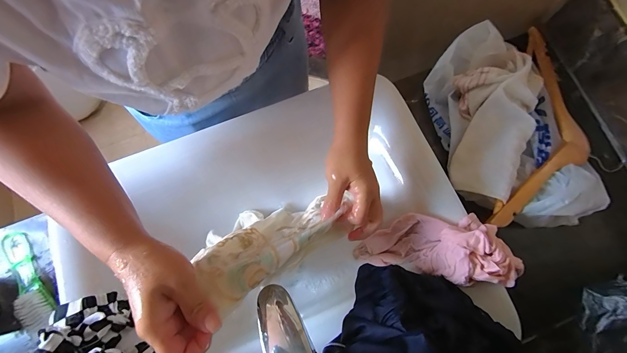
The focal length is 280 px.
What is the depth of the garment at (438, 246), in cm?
39.7
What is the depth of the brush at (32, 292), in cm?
45.7
